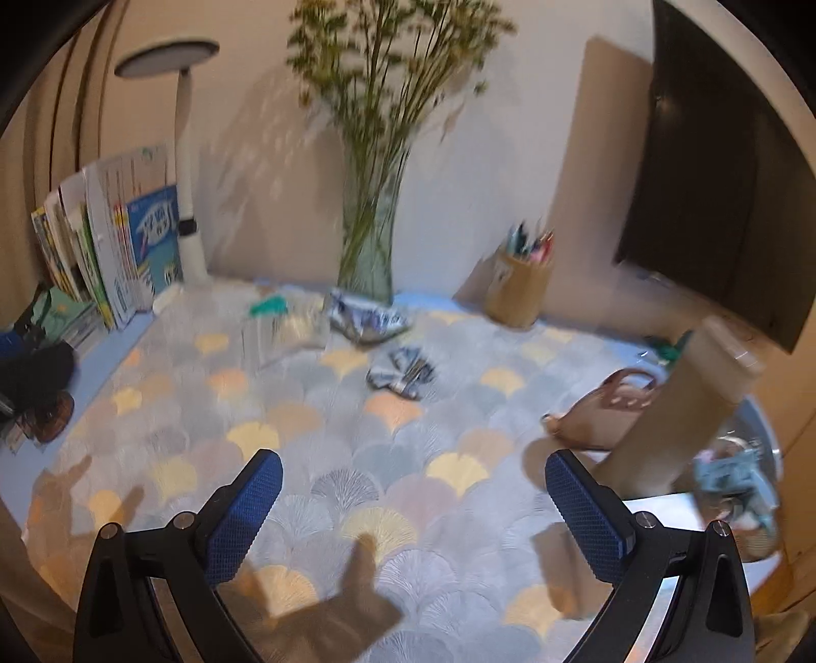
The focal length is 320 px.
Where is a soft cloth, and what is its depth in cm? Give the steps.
Location: (403, 369)
Edges: (374, 360), (432, 379)
Apparent span = √((432 − 374)² + (379 − 360)²) = 61 px
Actual span ≈ 7.4 cm
Depth = focal length × actual span ÷ apparent span = 320 × 7.4 ÷ 61 = 38.8 cm
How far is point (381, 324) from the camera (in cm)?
37.5
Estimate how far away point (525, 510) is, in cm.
24.5
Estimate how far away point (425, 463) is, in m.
0.278
